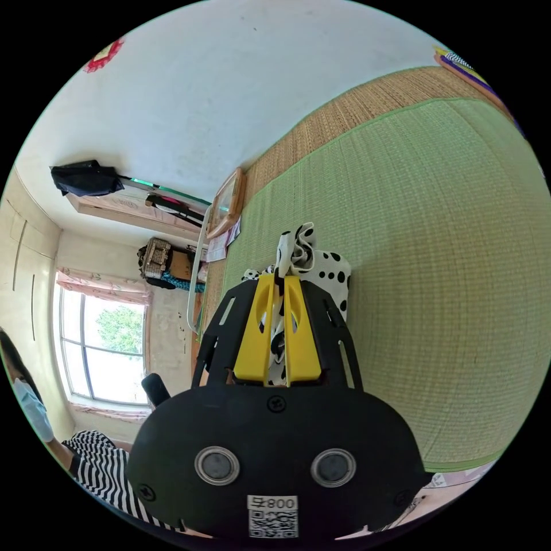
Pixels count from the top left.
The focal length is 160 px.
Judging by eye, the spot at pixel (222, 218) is 0.83 meters from the camera.
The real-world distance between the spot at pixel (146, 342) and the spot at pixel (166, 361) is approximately 0.56 meters.
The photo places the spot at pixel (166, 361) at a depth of 2.53 meters.
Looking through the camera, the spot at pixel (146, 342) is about 2.34 meters away.
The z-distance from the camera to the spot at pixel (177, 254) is 2.22 meters.
